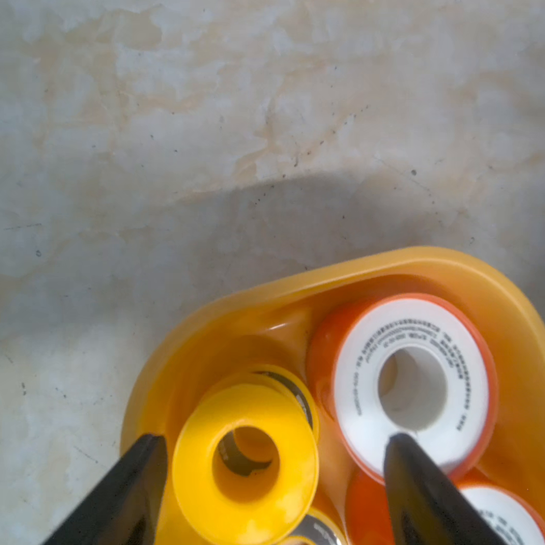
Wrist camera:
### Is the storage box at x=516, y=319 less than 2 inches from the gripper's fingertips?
Nope.

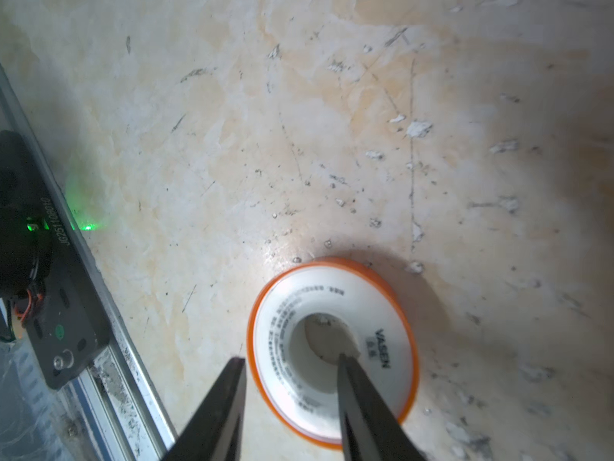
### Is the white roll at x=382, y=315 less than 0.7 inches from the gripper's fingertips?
Nope.

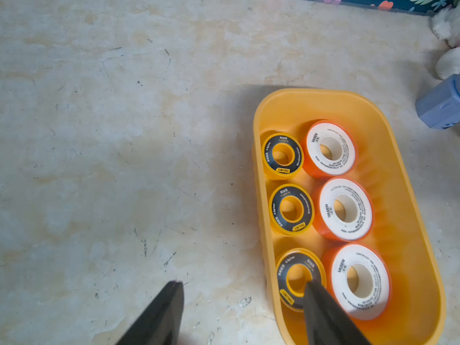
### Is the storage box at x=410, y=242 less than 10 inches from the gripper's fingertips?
Yep.

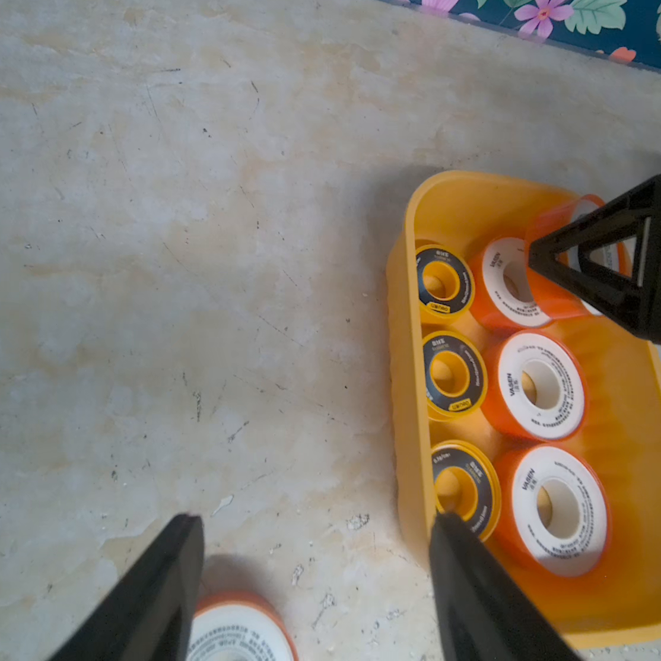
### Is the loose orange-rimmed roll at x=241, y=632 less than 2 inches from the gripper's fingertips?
Nope.

